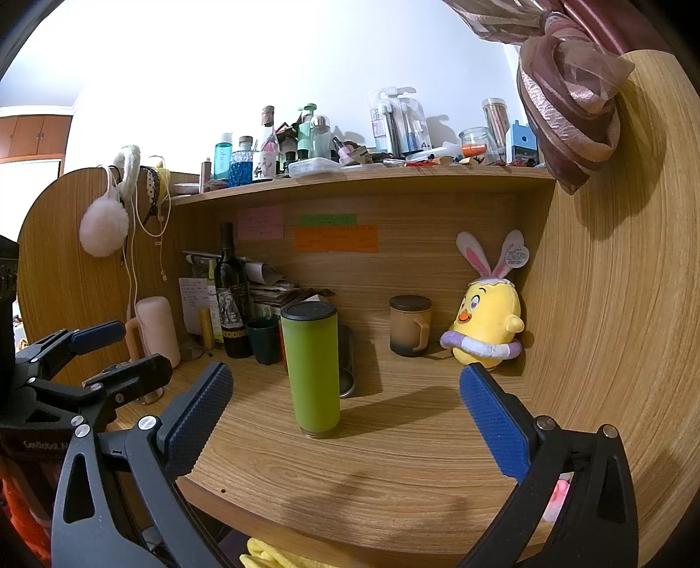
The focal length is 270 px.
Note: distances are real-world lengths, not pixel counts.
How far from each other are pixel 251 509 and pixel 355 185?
0.480 metres

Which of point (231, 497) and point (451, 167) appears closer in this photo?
point (231, 497)

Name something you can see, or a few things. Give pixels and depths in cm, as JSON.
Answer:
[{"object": "brown lidded mug", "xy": [410, 326], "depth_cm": 53.3}]

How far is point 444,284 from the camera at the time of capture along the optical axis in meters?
0.586

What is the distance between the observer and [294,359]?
30.0 centimetres

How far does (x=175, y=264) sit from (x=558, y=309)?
2.593ft

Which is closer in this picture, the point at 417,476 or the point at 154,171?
the point at 417,476

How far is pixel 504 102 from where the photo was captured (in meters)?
0.383

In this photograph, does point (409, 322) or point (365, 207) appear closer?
point (409, 322)

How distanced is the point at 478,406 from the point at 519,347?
422 mm

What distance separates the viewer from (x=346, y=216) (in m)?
0.617

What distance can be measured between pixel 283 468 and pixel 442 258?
1.671ft

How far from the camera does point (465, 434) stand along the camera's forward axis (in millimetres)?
313

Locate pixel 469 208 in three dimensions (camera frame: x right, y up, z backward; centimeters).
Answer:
(27.4, 18.1, -52.7)

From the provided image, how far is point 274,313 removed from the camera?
0.600m

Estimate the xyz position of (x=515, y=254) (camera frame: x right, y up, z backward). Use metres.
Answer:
(0.334, 0.070, -0.450)

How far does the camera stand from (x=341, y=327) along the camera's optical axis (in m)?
0.592

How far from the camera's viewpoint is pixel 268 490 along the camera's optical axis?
23.7 centimetres
